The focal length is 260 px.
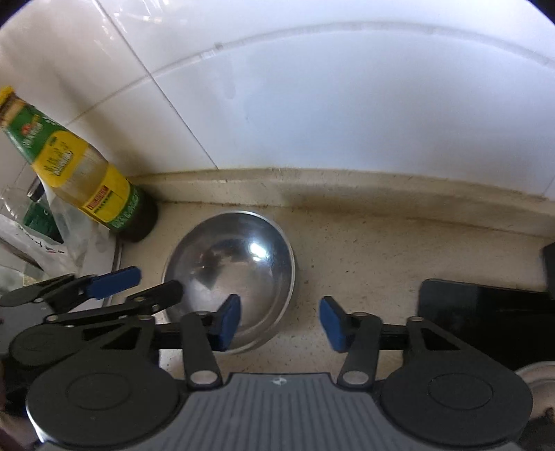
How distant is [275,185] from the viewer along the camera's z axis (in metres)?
0.228

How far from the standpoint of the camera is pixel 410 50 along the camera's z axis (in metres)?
0.094

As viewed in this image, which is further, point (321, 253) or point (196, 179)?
point (196, 179)

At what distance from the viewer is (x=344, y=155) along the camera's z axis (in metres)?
0.189

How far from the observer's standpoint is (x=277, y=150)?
204 mm

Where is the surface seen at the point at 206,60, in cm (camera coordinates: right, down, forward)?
(-4.7, -11.6, 13.3)

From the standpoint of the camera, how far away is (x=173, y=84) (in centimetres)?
15.5

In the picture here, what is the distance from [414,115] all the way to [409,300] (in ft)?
0.445

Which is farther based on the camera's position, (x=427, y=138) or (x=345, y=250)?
(x=345, y=250)

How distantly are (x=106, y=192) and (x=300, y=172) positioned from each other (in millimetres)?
205

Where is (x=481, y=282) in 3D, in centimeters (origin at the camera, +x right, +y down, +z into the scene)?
(16.7, 3.4, 16.5)

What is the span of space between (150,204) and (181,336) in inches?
10.50

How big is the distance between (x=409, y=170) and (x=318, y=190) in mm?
79

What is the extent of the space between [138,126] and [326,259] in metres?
0.219

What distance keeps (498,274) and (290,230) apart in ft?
0.651

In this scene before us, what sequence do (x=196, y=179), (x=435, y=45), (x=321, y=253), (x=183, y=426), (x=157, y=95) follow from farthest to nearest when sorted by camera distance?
(x=196, y=179)
(x=321, y=253)
(x=157, y=95)
(x=435, y=45)
(x=183, y=426)

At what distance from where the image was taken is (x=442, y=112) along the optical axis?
12.2 cm

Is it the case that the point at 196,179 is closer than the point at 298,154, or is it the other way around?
the point at 298,154

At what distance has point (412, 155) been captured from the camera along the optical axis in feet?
0.537

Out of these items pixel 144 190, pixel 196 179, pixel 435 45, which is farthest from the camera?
pixel 144 190

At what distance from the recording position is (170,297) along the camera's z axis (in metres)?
0.145

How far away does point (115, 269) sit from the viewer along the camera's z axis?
28.8 cm

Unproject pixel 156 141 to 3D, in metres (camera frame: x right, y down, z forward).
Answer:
(-0.124, -0.100, 0.226)
